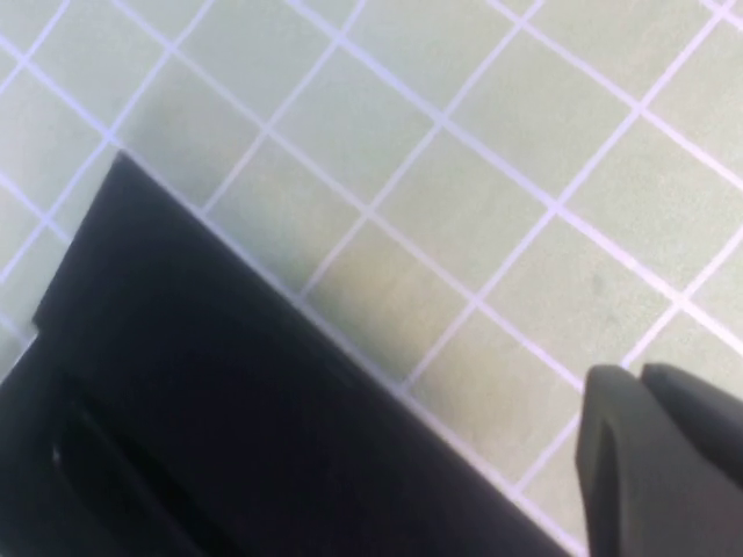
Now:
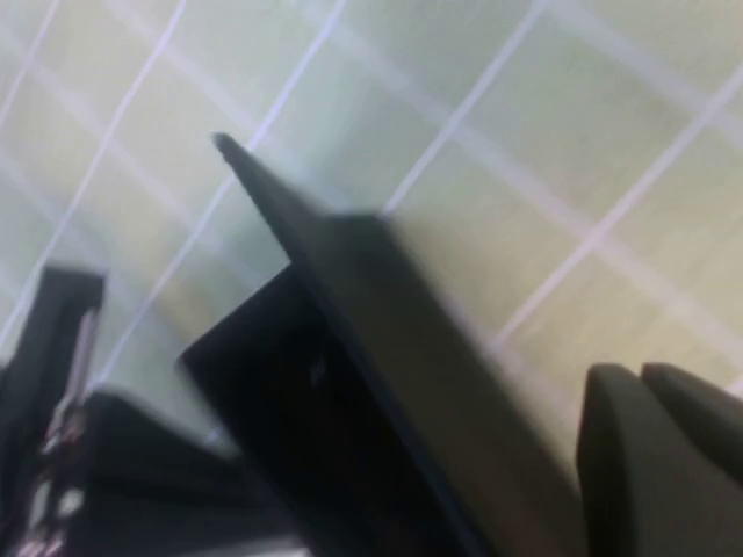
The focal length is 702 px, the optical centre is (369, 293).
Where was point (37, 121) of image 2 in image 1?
out of view
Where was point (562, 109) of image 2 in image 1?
[322, 190]
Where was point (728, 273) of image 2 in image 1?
[438, 301]
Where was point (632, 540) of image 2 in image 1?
on the gripper
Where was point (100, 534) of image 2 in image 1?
out of view
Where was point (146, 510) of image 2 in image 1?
out of view
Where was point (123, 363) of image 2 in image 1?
out of view
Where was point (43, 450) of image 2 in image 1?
out of view
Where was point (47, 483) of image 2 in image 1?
out of view
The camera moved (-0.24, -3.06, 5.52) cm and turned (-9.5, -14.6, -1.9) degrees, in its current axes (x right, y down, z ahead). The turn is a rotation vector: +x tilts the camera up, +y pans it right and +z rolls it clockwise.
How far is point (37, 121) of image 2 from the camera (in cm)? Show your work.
Match in image 1: out of view, so can't triangulate
Depth by eye ~ 29.2 cm
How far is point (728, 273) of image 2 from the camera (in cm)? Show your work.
Match in image 1: (438, 301)
Lens distortion: small
With the camera's turn undone = (438, 301) rotated by (9.5, 14.6, 1.9) degrees = (632, 186)
Disparity in x = 632 - 728 = -96 px
Pixels from centre = 632 - 369 = 263 px
Depth = (focal length * move right - pixels from centre * move ahead) / disparity = (702 * (-0.24) - 263 * 5.52) / (-96) = (-168.48 - 1451.76) / (-96) = -1620.24 / (-96) = 16.9 cm
